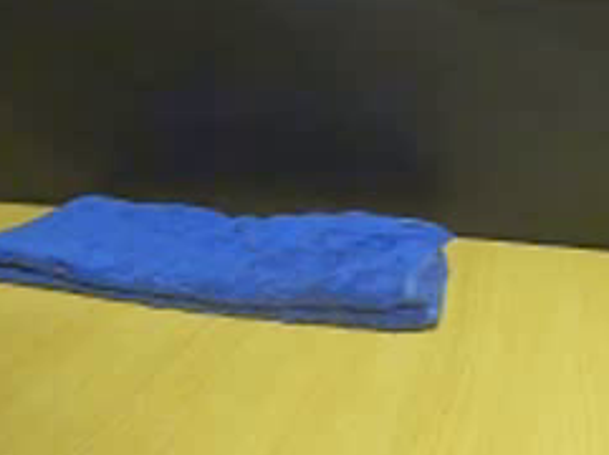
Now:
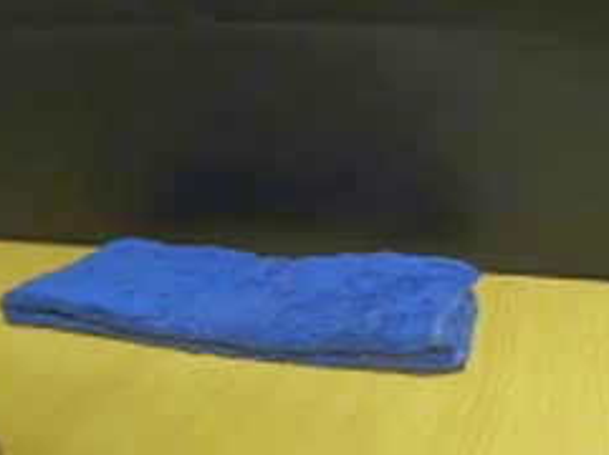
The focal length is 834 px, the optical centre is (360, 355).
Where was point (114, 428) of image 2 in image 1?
[77, 380]
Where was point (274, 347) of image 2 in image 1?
[242, 303]
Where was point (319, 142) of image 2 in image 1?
[293, 101]
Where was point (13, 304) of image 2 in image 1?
out of view
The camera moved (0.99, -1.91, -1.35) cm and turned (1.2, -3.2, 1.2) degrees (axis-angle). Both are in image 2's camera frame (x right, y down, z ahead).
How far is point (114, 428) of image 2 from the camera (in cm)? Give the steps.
Match in image 1: (77, 380)
Lens distortion: too large to triangulate
Depth ~ 44.6 cm
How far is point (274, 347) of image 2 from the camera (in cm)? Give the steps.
Match in image 1: (242, 303)
Lens distortion: too large to triangulate
Depth ~ 52.6 cm
